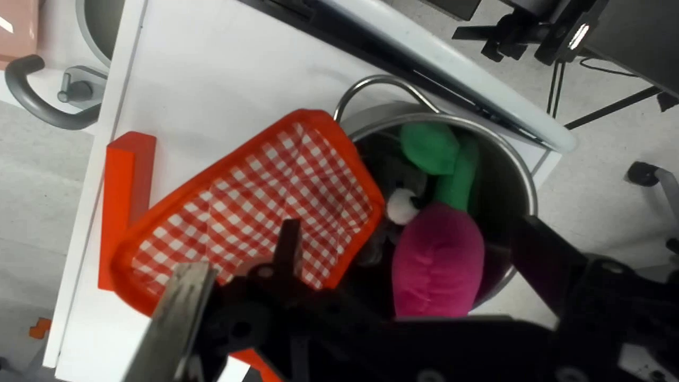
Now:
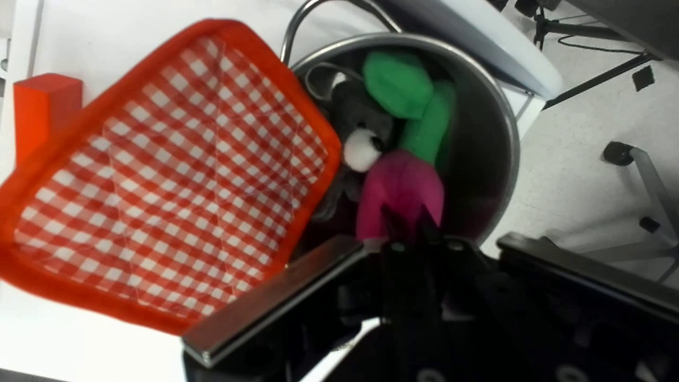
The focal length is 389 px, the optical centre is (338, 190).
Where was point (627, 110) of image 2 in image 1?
[652, 130]
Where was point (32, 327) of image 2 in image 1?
[98, 344]
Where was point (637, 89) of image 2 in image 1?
[662, 109]
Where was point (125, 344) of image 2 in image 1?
hidden
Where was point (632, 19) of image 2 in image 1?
[647, 64]
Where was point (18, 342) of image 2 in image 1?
[85, 356]
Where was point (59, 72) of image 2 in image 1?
[137, 131]
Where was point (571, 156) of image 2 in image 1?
[593, 176]
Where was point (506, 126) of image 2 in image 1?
[523, 185]
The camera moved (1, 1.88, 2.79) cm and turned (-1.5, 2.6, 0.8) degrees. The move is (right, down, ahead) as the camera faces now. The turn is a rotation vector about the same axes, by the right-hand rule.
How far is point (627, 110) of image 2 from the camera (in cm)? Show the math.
In image 1: (652, 130)
Lens distortion: small
Corrected for the turn = (652, 130) rotated by (1.5, -2.6, -0.8) degrees = (624, 118)
Parallax in y = 118 − 110 = 8 px, too small to triangulate
Depth ≈ 114.1 cm
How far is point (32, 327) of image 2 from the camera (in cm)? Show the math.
In image 1: (98, 344)
Lens distortion: small
Corrected for the turn = (98, 344) rotated by (1.5, -2.6, -0.8) degrees = (78, 340)
Parallax in x = 78 − 32 = 46 px
Pixels from centre = 78 − 338 = -260 px
Depth = (focal length × move right − pixels from centre × move ahead) / parallax = (389 × 1 − (-260) × 2.79) / 46 = (389 − (-725.4)) / 46 = 1114.4 / 46 = 24.2 cm
